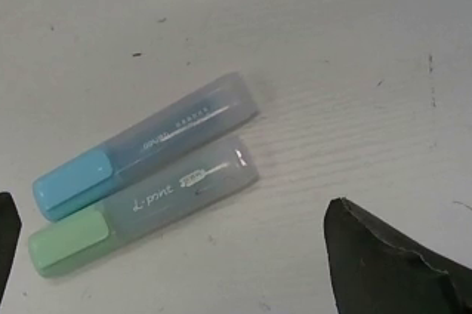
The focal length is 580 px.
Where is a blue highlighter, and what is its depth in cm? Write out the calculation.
Pixel: (221, 105)
Edge pixels: (39, 205), (247, 92)
Size in the image = sqrt((247 - 39)**2 + (205 - 92)**2) = 237 px
Physical size ~ 11.5 cm
Depth = focal length * physical size / size in the image = 580 * 11.5 / 237 = 28.1 cm
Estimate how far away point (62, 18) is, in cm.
31.1
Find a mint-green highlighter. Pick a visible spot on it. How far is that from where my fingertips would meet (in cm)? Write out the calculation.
Where the fingertips would meet: pixel (169, 212), depth ~ 14.9 cm
Mint-green highlighter: pixel (215, 172), depth ~ 27.8 cm
Forward = object depth - fingertip depth = 27.8 - 14.9 = 12.9 cm
Right of the fingertips ~ 1.6 cm
Down from the fingertips ~ -0.5 cm
Total distance = sqrt(forward**2 + right**2 + down**2) = sqrt(12.9**2 + 1.6**2 + (-0.5)**2) = 13.0 cm
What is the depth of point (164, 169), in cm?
28.2
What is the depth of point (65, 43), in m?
0.308
